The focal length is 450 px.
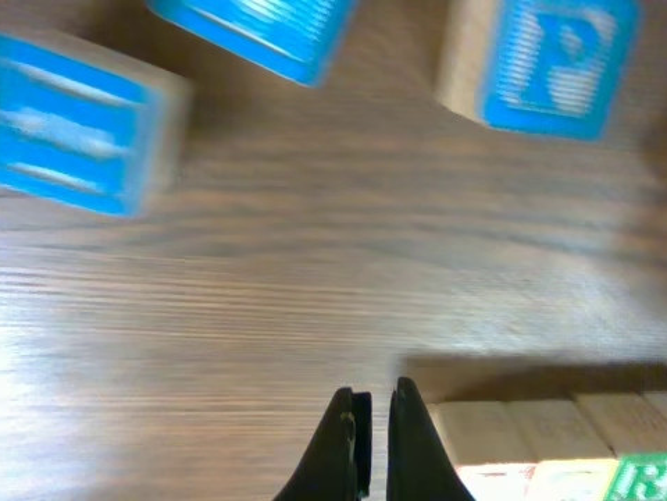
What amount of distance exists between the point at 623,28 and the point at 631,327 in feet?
0.386

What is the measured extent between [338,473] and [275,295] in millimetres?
88

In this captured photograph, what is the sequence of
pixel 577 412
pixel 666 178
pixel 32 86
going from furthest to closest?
1. pixel 577 412
2. pixel 666 178
3. pixel 32 86

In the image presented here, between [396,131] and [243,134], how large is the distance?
0.043 metres

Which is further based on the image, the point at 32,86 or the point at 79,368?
the point at 79,368

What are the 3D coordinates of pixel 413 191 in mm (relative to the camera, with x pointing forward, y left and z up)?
(138, -25, 18)

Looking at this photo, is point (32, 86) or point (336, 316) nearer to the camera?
point (32, 86)

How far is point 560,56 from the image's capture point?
0.095 meters

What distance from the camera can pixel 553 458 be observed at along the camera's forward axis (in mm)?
151

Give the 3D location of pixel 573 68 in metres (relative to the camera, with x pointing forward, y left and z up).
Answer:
(0.096, -0.053, 0.040)

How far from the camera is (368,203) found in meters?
0.139

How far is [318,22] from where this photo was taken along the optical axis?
90mm

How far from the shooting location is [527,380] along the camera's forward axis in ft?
0.565

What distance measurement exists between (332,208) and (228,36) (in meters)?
0.060

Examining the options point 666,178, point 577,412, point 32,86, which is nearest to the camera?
point 32,86

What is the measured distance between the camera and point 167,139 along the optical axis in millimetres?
127

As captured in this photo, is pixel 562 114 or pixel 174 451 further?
pixel 174 451

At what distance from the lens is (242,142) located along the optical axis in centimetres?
12.9

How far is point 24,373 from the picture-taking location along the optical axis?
0.156 meters

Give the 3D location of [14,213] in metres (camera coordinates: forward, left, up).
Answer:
(0.134, 0.091, 0.010)

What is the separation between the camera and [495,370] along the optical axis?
0.169 meters

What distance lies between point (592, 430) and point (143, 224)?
173 mm
